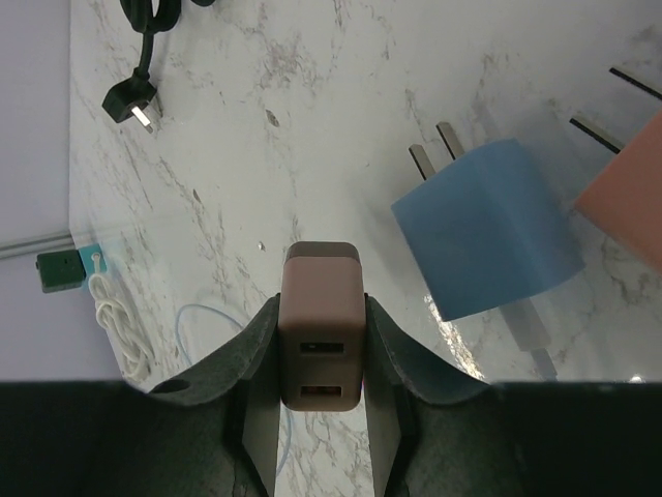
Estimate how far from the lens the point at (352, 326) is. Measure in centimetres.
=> Looks like 11.1cm.
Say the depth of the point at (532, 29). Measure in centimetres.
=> Depth: 11.2cm.
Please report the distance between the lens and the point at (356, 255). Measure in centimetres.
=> Estimated at 13.3cm.
